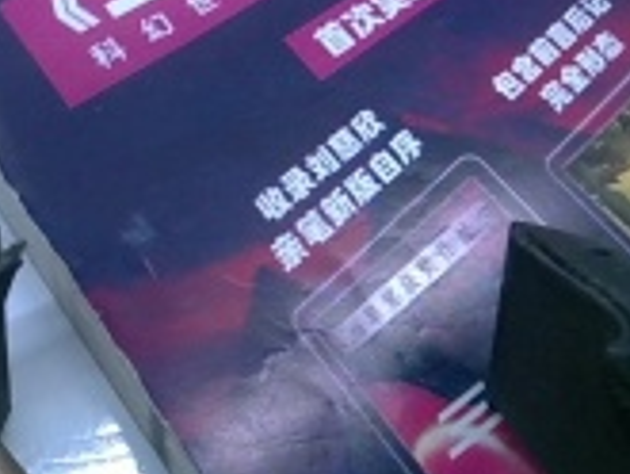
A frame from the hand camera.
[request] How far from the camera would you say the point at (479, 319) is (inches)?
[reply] The point at (479, 319) sits about 4.1 in away.
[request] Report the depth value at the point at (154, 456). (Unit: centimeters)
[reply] Close to 10.4 cm.
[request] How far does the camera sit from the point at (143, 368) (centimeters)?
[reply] Its depth is about 10.2 cm.
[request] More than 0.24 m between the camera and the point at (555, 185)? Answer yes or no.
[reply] no
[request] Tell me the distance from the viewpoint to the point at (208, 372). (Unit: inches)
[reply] Approximately 4.0 in.
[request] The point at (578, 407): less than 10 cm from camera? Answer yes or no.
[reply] yes
